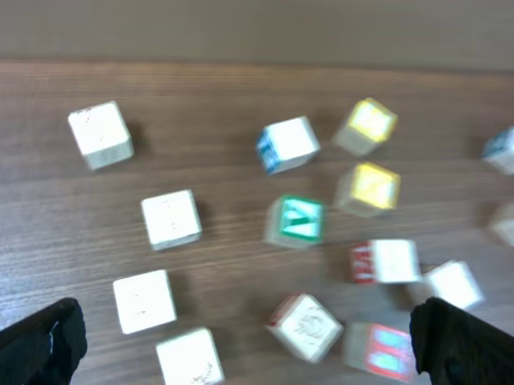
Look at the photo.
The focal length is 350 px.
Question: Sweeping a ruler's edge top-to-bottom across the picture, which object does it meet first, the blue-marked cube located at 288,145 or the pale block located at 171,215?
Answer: The blue-marked cube

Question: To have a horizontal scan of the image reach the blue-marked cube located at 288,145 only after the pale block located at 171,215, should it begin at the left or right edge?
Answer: Left

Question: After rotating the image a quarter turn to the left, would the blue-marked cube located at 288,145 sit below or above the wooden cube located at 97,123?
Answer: Above

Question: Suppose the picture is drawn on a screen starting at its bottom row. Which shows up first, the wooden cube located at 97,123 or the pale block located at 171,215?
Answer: The pale block

